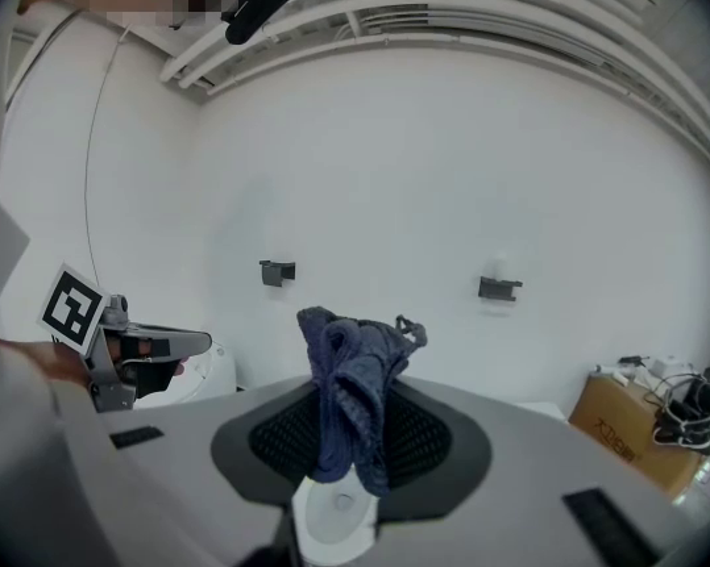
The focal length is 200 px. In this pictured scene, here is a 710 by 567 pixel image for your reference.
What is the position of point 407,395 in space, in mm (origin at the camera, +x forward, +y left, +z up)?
(77, -22, -47)

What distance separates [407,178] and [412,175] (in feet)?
0.094

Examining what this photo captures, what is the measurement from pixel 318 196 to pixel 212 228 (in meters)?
0.871

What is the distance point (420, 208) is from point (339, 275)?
20.62 inches

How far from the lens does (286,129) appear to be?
1.000m

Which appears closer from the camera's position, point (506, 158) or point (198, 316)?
point (506, 158)

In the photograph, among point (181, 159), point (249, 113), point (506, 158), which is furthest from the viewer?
point (181, 159)

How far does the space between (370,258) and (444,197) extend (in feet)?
1.504

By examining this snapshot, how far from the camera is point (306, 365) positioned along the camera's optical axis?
1.154m

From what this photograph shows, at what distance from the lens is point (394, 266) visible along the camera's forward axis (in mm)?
948

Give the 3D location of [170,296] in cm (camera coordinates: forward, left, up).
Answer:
(150.5, 177.0, -13.8)

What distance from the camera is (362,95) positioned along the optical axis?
2.821 ft

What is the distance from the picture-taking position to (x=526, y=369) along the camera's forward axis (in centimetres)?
81.7

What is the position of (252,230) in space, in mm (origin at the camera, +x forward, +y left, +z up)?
(1138, 643, 328)

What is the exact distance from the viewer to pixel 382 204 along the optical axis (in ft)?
3.028

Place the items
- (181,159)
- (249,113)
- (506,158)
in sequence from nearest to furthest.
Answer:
(506,158) → (249,113) → (181,159)

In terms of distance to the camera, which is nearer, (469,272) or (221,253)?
(469,272)

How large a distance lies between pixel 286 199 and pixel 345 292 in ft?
2.079

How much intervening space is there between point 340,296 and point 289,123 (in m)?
1.114

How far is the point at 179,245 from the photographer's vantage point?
53.85 inches

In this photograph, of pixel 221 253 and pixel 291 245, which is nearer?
pixel 291 245

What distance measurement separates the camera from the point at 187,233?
52.06 inches

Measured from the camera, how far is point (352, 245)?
0.988 metres
